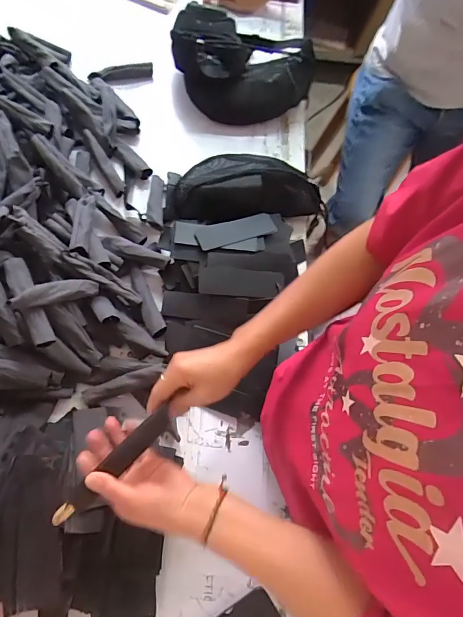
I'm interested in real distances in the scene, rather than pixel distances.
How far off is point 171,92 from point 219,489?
0.886 m

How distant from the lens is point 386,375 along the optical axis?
0.301m

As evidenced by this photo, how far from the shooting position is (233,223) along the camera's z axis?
2.432ft

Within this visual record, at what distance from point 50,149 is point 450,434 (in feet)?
2.487

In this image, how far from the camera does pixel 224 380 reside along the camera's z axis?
1.515 feet

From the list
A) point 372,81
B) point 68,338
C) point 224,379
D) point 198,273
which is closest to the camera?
point 224,379

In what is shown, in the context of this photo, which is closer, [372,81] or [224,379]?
[224,379]

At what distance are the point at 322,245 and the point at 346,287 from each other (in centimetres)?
80.2

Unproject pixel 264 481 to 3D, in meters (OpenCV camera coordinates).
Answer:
(0.052, 0.290, 0.643)

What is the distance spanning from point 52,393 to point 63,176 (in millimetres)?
403

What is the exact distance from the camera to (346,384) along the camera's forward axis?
0.347 m

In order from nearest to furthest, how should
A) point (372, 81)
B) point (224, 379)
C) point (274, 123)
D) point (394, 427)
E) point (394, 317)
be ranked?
1. point (394, 427)
2. point (394, 317)
3. point (224, 379)
4. point (274, 123)
5. point (372, 81)

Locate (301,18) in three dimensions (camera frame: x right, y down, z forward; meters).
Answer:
(0.171, -0.749, 1.087)

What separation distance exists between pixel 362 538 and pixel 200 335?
1.420ft

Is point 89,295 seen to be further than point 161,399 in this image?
Yes

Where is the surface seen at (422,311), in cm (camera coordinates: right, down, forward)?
(13.1, 0.3, 29.0)

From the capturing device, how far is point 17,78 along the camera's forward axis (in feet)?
2.485

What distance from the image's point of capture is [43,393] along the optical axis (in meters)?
0.612

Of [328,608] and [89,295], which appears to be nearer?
[328,608]

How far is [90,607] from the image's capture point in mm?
514

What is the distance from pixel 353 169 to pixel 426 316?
0.946 m

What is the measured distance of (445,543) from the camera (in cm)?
23.6

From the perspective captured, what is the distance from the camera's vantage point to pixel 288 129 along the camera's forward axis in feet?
3.044
